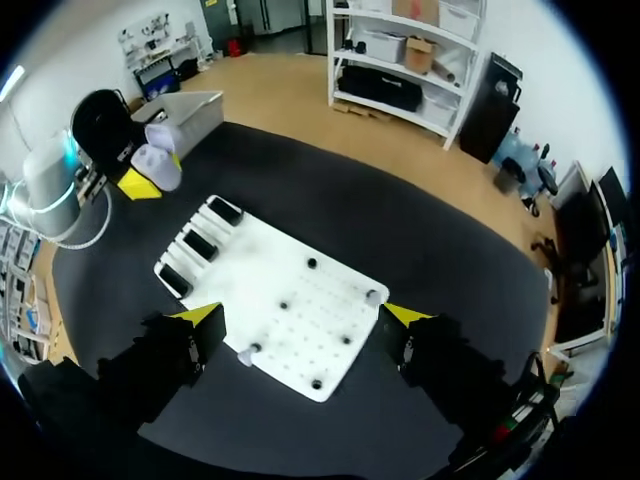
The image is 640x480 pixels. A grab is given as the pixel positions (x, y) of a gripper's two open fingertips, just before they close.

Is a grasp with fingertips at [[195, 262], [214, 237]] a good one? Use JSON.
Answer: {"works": true}

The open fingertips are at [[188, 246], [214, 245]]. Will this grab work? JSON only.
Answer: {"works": false, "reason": "finger_hits_object"}

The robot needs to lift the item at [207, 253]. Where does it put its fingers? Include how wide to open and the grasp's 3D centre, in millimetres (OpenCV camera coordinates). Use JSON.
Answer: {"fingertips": [[197, 262], [214, 237]], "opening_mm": 43, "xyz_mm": [-138, 24, 265]}

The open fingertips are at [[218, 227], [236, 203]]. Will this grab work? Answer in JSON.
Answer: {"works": true}

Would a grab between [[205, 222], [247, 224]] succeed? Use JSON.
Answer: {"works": false, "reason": "slips"}

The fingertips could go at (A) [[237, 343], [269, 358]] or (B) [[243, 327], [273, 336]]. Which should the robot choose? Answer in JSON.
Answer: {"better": "A", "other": "misses"}

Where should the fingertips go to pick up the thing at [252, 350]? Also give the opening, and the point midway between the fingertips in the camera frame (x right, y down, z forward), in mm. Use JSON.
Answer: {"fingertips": [[237, 347], [267, 358]], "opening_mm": 36, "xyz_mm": [-62, 133, 202]}

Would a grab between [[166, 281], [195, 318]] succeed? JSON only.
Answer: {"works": false, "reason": "finger_hits_object"}

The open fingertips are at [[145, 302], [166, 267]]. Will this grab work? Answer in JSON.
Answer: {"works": false, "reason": "slips"}

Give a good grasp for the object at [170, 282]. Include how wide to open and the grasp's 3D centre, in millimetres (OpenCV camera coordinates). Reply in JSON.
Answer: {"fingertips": [[171, 295], [187, 271]], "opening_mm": 43, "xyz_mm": [-173, 68, 243]}

